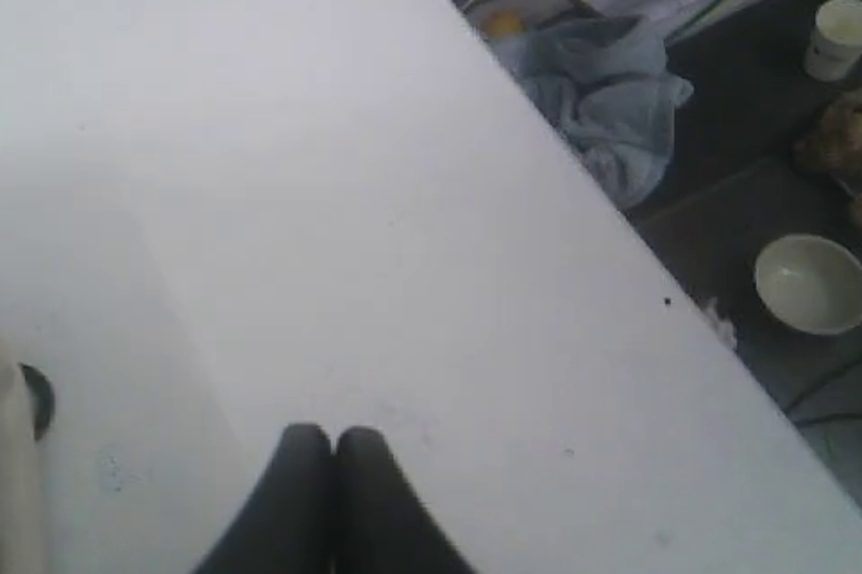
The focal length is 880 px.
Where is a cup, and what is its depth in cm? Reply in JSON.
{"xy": [845, 40], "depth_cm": 106.3}
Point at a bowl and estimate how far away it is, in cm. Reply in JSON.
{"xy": [812, 281], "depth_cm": 105.4}
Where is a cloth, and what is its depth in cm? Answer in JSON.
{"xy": [610, 83], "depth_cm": 102.9}
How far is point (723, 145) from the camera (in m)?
1.123
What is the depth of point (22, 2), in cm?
41.5
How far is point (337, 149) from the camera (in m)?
0.352
